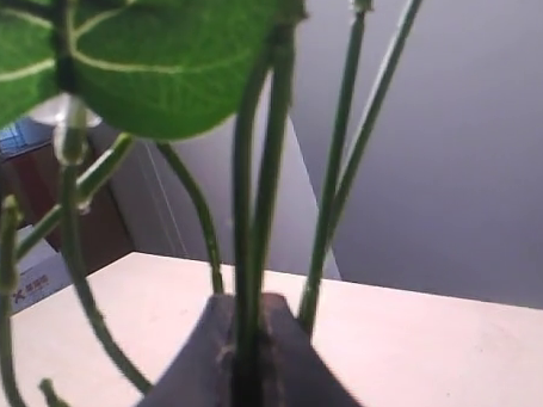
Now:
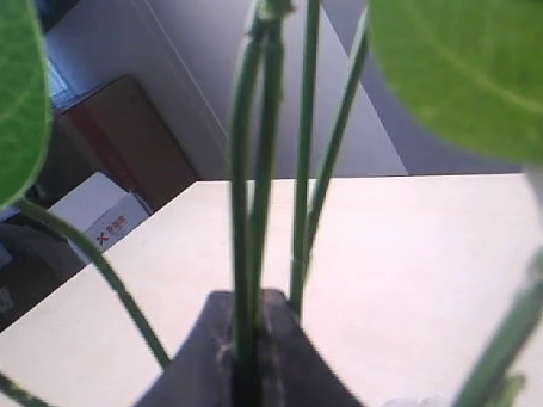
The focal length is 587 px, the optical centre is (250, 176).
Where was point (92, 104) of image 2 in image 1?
[40, 157]
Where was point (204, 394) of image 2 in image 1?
on the gripper
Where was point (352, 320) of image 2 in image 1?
out of view
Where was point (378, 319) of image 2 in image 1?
out of view
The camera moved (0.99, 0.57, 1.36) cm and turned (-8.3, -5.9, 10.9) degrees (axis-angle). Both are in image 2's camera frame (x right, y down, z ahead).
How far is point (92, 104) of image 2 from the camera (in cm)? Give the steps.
In image 1: (40, 157)
Lens distortion: small
Without the rotation = (40, 157) rotated by (8.3, 5.9, -10.9) degrees = (96, 107)
Shift in x = 96 - 92 = 4 px, too small to triangulate
Depth by eye ~ 178.0 cm
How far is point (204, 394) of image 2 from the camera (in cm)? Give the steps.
In image 1: it moves with the camera, so can't triangulate
Depth by eye ~ 8.0 cm
